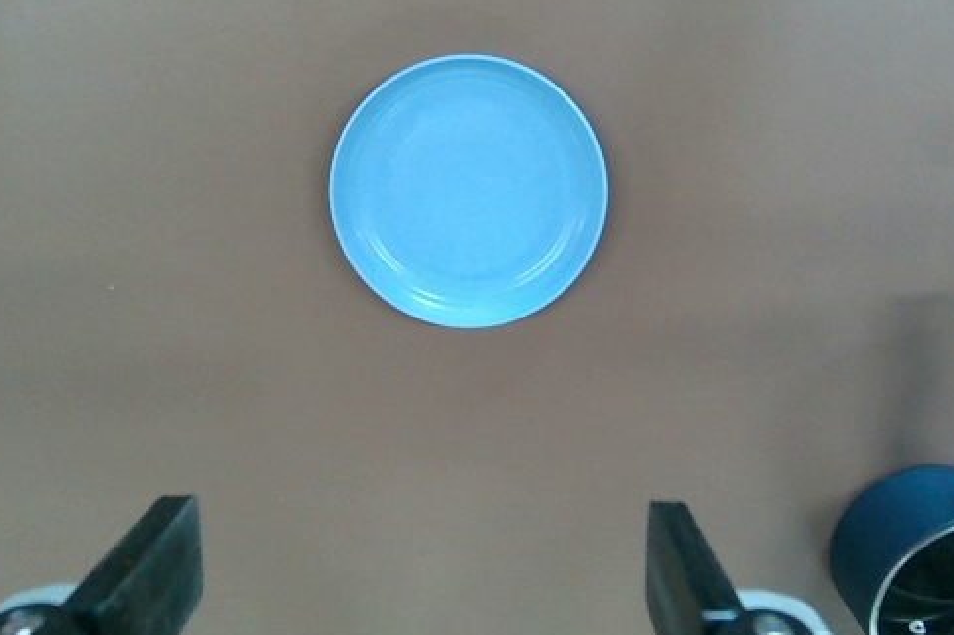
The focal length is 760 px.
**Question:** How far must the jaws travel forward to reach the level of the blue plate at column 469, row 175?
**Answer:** 40.8 cm

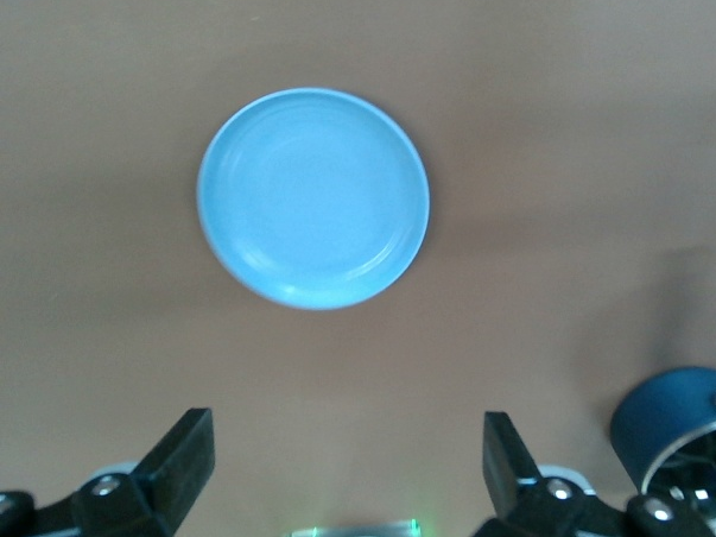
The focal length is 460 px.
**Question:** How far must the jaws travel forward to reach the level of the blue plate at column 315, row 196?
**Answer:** 26.1 cm

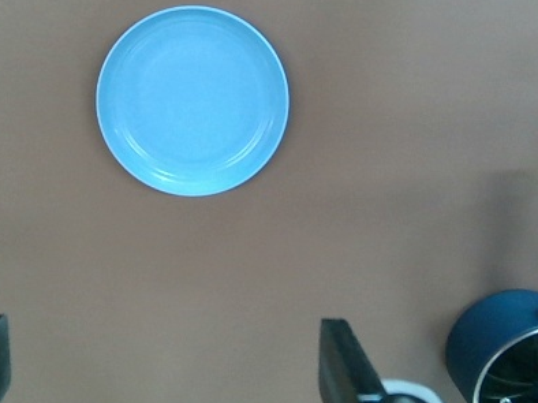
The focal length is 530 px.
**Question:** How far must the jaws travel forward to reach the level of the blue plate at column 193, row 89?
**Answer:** 40.8 cm

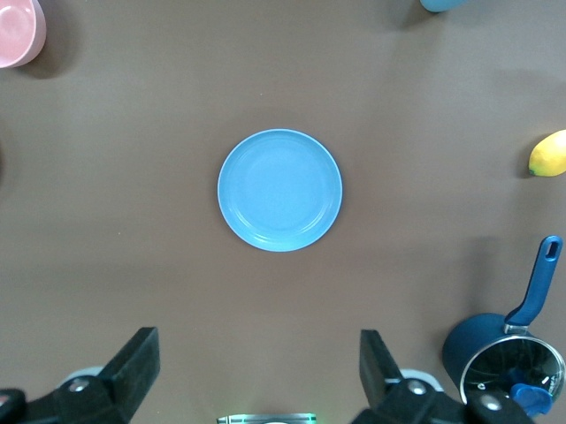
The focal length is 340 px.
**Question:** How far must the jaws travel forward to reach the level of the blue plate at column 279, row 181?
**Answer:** 40.9 cm

